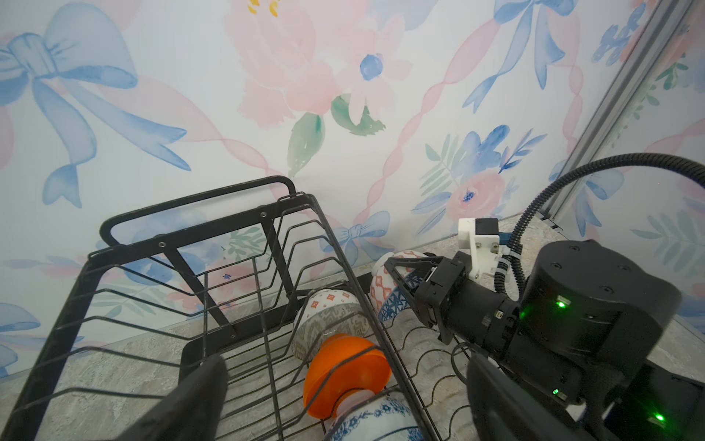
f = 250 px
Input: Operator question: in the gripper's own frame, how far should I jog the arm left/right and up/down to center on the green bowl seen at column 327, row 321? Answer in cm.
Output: left 2.2 centimeters / down 14.9 centimeters
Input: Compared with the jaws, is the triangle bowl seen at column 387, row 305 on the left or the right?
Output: right
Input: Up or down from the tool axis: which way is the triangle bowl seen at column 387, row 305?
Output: down
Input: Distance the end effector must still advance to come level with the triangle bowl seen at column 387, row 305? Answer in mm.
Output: 202 millimeters
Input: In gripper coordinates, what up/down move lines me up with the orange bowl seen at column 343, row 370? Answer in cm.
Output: down 17.2 centimeters
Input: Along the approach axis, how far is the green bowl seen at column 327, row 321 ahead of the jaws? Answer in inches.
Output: 6.5 inches
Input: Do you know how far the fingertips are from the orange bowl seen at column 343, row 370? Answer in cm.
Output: 20.9 centimeters
